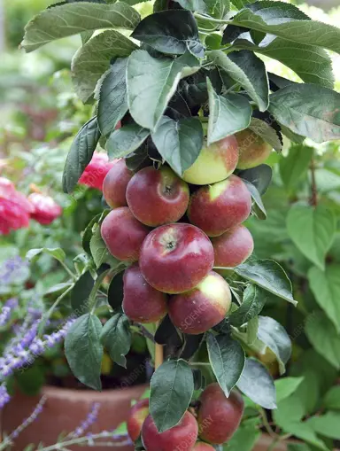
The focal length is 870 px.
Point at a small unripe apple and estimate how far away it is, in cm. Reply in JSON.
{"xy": [176, 257], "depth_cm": 78.8}
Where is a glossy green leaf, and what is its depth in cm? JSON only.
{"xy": [154, 84], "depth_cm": 73.7}
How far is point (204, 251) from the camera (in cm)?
79.7
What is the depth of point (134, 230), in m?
0.829
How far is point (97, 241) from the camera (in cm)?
89.1
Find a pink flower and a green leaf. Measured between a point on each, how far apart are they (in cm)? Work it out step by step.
Pink flower: pixel (96, 171), depth ≈ 107.7 cm
Green leaf: pixel (295, 58), depth ≈ 83.3 cm
Gap across the image ≈ 22.9 cm
Depth gap = 107.7 - 83.3 = 24.4 cm
Distance = √(gap across the image² + depth gap²) = √(22.9² + 24.4²) = 33.5 cm
